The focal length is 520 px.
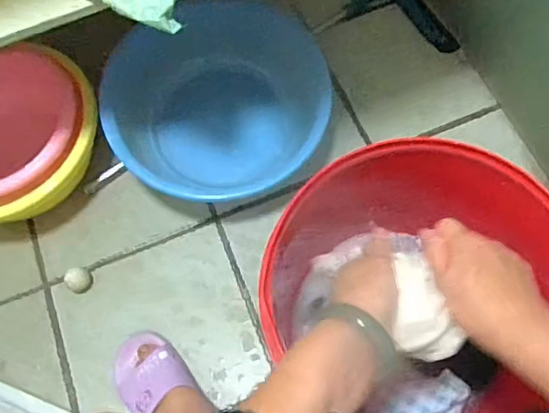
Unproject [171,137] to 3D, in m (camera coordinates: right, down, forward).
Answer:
(-0.182, -0.122, 0.940)

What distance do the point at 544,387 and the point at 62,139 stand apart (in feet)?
2.601

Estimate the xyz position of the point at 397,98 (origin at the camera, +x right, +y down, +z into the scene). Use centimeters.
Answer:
(23.2, -20.2, 98.9)

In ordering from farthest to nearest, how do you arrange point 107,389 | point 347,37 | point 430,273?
point 347,37, point 107,389, point 430,273

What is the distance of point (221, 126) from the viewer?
97.5cm

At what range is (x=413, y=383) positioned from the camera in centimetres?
62.0

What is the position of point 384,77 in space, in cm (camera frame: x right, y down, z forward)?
(21.0, -24.3, 100.0)

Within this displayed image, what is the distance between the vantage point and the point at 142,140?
92.0 centimetres

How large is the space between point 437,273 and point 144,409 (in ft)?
1.579

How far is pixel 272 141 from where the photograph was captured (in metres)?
0.957

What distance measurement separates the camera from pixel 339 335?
350 mm

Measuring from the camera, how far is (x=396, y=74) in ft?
3.298

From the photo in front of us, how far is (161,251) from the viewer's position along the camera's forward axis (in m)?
0.880

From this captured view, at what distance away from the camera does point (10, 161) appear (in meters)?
1.089

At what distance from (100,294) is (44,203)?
7.12 inches

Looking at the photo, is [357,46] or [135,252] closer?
[135,252]

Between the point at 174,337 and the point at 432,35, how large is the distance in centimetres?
74.1

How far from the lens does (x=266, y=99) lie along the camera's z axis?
39.48 inches

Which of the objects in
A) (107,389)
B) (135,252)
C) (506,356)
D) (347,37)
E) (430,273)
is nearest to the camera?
(506,356)

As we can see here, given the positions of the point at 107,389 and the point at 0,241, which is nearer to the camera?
the point at 107,389

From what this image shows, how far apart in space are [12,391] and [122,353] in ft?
0.587

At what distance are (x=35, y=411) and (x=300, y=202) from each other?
1.838 ft

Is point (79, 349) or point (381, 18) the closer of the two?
point (79, 349)
